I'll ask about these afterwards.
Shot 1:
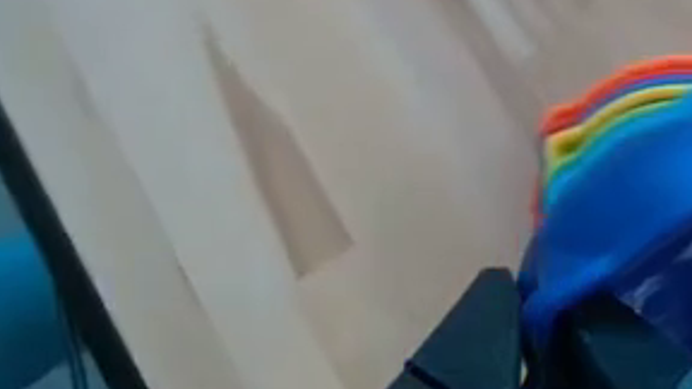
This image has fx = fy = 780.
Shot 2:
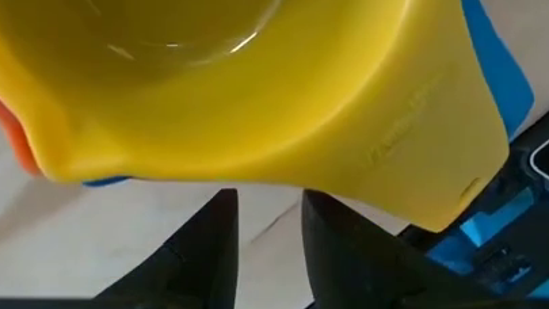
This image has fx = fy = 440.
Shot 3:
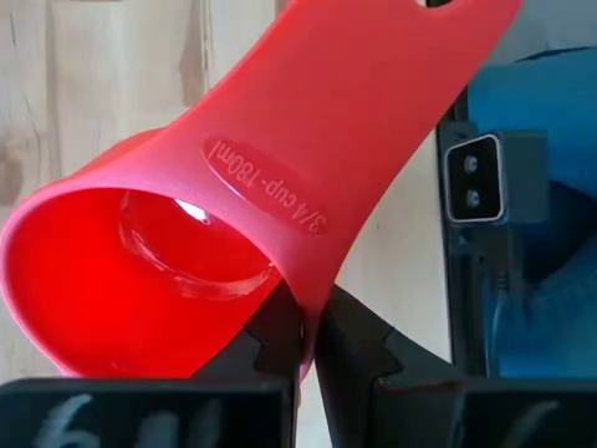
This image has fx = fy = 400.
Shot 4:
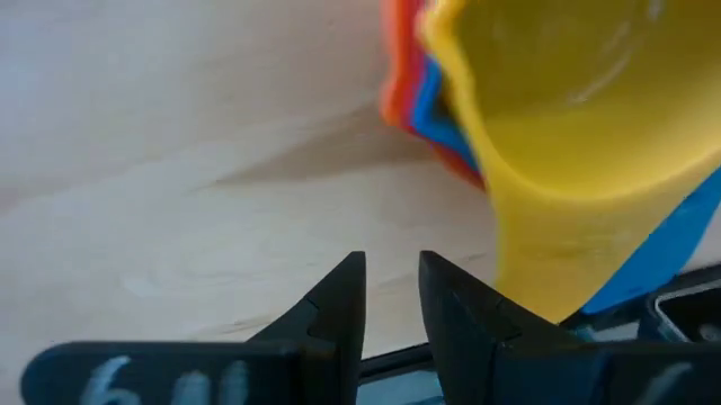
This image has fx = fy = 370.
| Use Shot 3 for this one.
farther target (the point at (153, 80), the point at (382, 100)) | the point at (153, 80) |
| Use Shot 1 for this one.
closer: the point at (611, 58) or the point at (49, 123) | the point at (611, 58) |
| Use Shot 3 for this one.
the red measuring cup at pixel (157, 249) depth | 12.7 centimetres |
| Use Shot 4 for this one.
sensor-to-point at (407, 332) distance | 19.2 centimetres |
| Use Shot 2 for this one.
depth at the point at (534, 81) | 18.3 centimetres |
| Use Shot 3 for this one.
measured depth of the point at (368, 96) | 9.0 centimetres |
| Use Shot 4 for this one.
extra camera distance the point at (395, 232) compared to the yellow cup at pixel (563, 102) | 3.7 centimetres |
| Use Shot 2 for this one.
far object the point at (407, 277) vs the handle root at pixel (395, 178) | the handle root at pixel (395, 178) |
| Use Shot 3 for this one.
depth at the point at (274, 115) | 8.7 centimetres |
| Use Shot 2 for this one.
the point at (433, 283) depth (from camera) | 6.5 centimetres |
